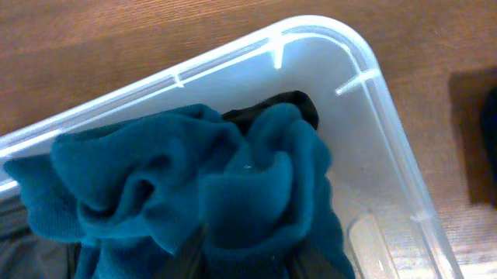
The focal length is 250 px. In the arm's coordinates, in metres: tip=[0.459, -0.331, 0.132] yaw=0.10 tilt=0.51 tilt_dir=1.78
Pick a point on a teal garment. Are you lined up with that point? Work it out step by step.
Teal garment: pixel (259, 208)
Where the gripper would land: (246, 229)
Gap right in the picture ~ 0.005 m
Gap up in the picture ~ 0.012 m
Picture right, in the arm's axes = (cos(yaw), sin(yaw)) = (cos(0.10), sin(0.10)) = (0.995, 0.100)
Picture up, in the arm's axes = (-sin(yaw), cos(yaw)) = (-0.100, 0.995)
Move = gap right * picture right + gap up * picture up = 0.005 * (0.995, 0.100) + 0.012 * (-0.100, 0.995) = (0.004, 0.012) m
Target = tip + move = (0.459, -0.331) + (0.004, 0.012) = (0.463, -0.319) m
Length of the move = sqrt(0.004**2 + 0.012**2) = 0.013 m
Lined up (within 0.02 m)? 0.013 < 0.02, so yes
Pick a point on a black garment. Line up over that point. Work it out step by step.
Black garment: pixel (36, 258)
Where the gripper would land: (246, 229)
Gap right in the picture ~ -0.156 m
Gap up in the picture ~ -0.048 m
Picture right, in the arm's axes = (cos(yaw), sin(yaw)) = (cos(0.10), sin(0.10)) = (0.995, 0.100)
Picture up, in the arm's axes = (-sin(yaw), cos(yaw)) = (-0.100, 0.995)
Move = gap right * picture right + gap up * picture up = -0.156 * (0.995, 0.100) + (-0.048) * (-0.100, 0.995) = (-0.150, -0.063) m
Target = tip + move = (0.459, -0.331) + (-0.150, -0.063) = (0.309, -0.394) m
Length of the move = sqrt((-0.150)**2 + (-0.063)**2) = 0.163 m
Lined up already (within 0.02 m)? 0.163 >= 0.02, so no
